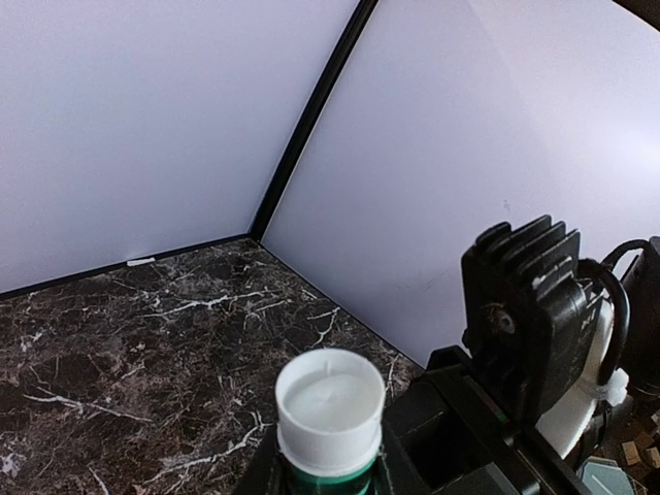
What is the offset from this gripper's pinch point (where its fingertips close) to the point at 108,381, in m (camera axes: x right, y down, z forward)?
(-0.281, 0.119, 0.293)

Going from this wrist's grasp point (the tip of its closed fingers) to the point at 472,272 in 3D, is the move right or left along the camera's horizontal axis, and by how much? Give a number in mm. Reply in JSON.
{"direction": "right", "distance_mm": 38}

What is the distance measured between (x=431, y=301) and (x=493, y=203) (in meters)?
0.262

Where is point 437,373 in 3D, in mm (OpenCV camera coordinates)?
(49, 53, 139)

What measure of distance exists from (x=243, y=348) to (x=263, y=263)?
0.960 ft

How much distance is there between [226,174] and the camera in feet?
2.429

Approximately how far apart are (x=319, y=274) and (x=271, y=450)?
33.09 inches

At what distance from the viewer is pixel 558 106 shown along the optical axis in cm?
57.3

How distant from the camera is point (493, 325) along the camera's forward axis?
0.283 ft

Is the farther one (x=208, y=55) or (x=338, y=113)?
(x=338, y=113)

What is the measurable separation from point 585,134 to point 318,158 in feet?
2.054

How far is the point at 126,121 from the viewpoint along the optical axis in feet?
1.506

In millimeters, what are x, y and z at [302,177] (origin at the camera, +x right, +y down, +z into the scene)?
(-48, -182, 894)

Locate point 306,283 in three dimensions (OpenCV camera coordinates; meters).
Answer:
(-0.036, 0.083, 0.860)

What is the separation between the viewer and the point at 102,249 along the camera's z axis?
21.70 inches

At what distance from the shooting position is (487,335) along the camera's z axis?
9.2cm

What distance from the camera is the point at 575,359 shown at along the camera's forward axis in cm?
7.0

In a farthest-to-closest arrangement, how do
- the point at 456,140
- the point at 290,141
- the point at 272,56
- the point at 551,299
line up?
the point at 290,141
the point at 456,140
the point at 272,56
the point at 551,299

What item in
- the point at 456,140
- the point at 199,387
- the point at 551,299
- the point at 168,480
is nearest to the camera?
the point at 551,299

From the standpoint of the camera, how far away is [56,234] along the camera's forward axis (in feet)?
1.476

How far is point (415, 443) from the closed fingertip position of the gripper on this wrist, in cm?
4.7

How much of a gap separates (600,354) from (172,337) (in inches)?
21.44

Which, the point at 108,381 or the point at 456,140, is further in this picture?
the point at 456,140

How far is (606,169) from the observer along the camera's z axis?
0.545 m

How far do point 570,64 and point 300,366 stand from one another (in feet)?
2.658

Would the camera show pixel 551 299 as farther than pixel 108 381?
No

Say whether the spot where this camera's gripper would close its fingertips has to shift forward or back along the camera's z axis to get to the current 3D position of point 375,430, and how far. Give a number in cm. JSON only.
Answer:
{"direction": "back", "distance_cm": 2.6}
